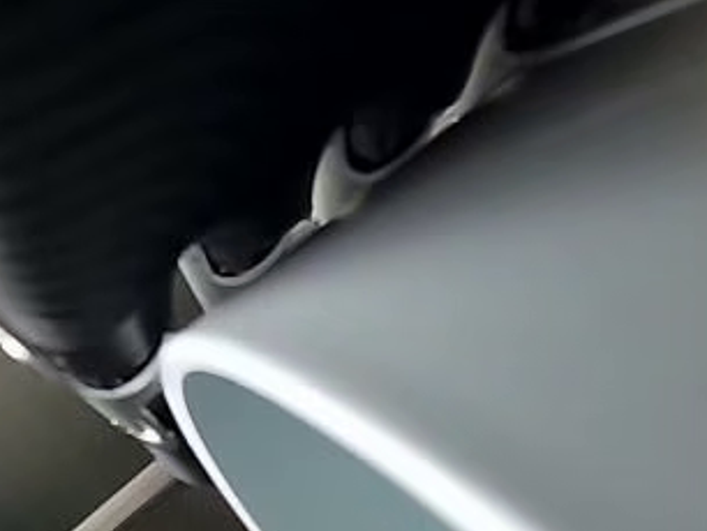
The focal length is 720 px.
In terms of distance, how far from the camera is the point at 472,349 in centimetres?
7.4

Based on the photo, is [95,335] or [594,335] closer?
[594,335]

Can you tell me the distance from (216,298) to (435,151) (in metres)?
0.036

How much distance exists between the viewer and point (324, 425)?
0.245 ft

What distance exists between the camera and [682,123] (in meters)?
0.091

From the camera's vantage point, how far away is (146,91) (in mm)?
74

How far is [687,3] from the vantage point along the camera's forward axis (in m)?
0.112

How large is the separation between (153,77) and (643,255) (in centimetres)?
5.2

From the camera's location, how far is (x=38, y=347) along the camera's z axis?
0.111 meters

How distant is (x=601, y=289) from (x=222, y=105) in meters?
0.043

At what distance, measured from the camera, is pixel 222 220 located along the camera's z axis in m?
0.098

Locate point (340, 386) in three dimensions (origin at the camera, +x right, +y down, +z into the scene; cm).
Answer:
(-0.1, 1.2, 7.3)

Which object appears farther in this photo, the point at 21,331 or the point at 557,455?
the point at 21,331

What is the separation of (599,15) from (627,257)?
0.046m

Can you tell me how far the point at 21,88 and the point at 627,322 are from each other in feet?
0.201

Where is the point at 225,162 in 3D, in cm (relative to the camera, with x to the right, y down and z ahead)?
(-1.5, -1.2, 8.8)

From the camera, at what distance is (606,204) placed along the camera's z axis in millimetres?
85

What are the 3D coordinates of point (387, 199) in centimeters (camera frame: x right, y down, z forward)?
(0.4, -0.8, 9.6)

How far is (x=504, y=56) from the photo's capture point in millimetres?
105

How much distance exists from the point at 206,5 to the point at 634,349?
0.051 metres
